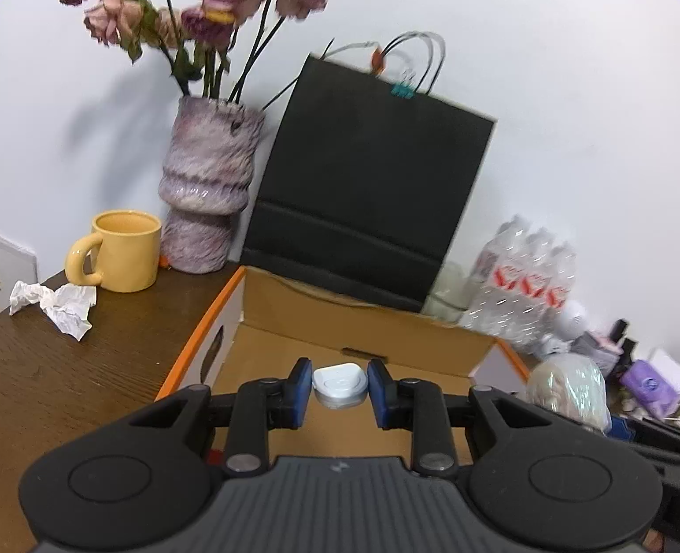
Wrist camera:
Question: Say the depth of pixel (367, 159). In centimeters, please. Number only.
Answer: 38.1

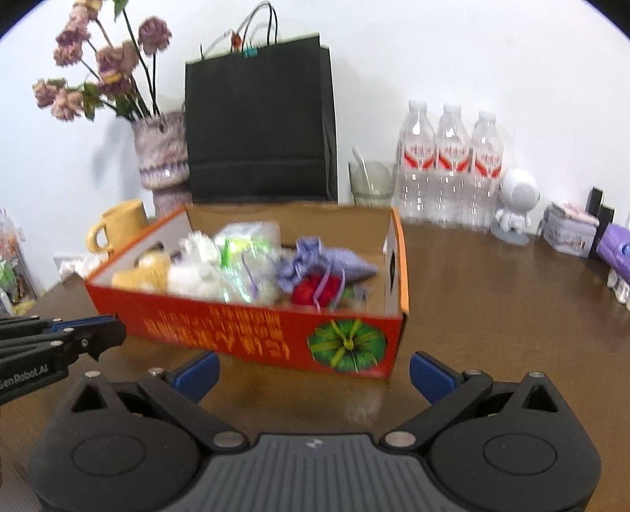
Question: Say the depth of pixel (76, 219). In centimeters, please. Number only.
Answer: 75.4

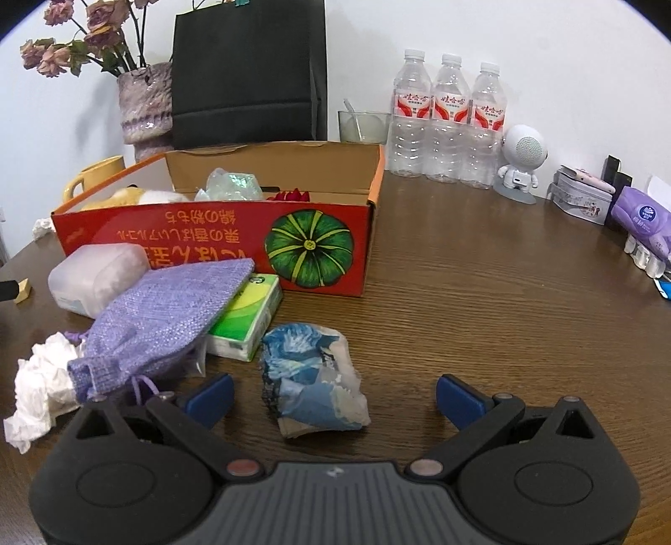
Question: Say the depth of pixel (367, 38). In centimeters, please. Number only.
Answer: 38.6

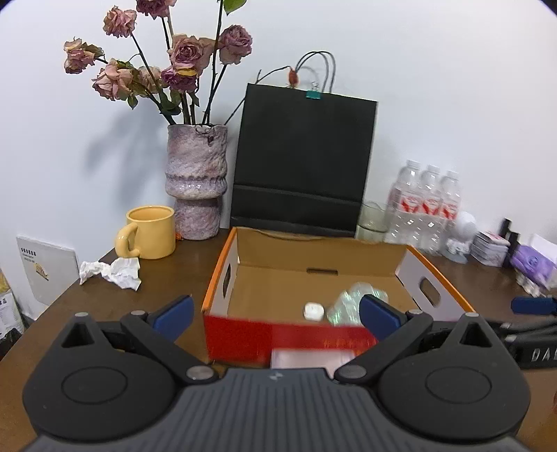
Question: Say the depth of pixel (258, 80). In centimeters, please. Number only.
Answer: 50.2

